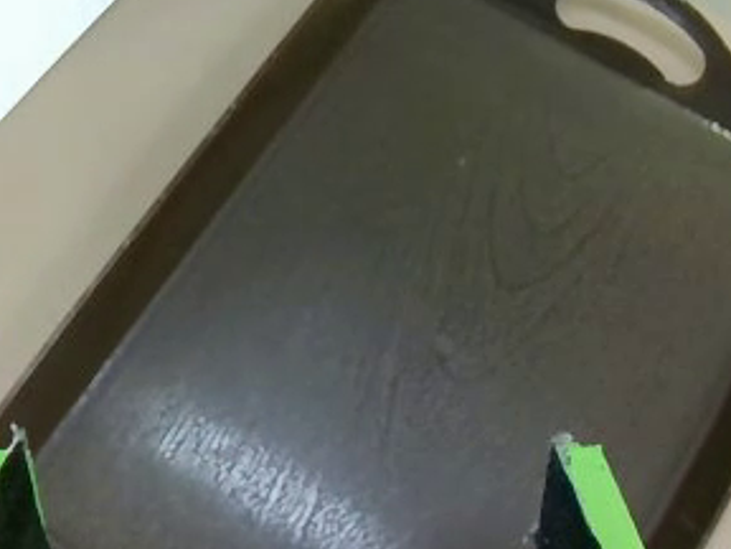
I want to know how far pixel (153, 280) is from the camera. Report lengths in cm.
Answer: around 41.9 cm
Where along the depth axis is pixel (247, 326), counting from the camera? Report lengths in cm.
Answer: around 41.9 cm
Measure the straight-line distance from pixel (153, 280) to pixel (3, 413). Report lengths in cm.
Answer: around 9.3 cm
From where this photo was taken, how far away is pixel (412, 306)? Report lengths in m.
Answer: around 0.421 m
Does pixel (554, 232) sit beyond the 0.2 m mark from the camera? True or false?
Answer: true
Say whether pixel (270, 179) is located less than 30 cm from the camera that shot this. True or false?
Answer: false
